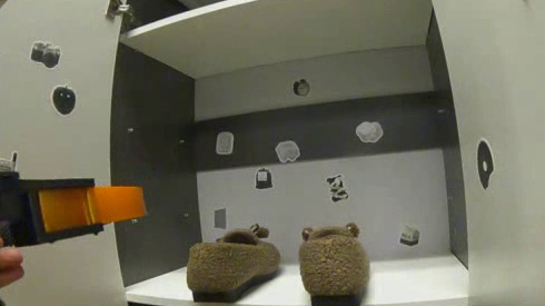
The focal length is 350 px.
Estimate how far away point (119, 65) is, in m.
0.47
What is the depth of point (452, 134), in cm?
52.9
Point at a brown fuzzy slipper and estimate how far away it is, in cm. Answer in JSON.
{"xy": [334, 255], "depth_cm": 37.1}
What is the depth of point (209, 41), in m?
0.55
